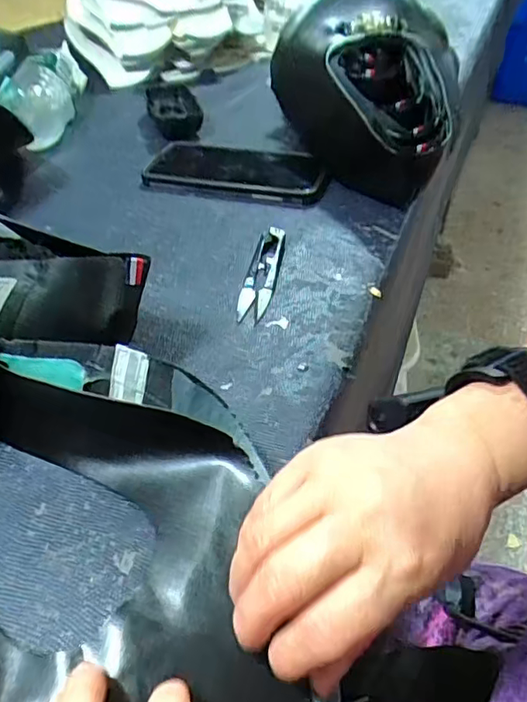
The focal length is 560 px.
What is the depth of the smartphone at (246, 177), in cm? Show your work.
Opposite edges: (151, 162), (329, 182)
Actual span parallel to the image plane: about 16.6 cm
Apparent span = sqrt((329 - 151)^2 + (182 - 162)^2) = 179 px
Distance = focal length * actual span / apparent span = 560 * 16.6 / 179 = 51.9 cm
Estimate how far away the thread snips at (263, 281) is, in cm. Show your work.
Opposite edges: (272, 227), (240, 322)
Actual span parallel to the image plane: about 7.2 cm
Apparent span = sqrt((272 - 240)^2 + (322 - 227)^2) = 100 px
Distance = focal length * actual span / apparent span = 560 * 7.2 / 100 = 40.3 cm
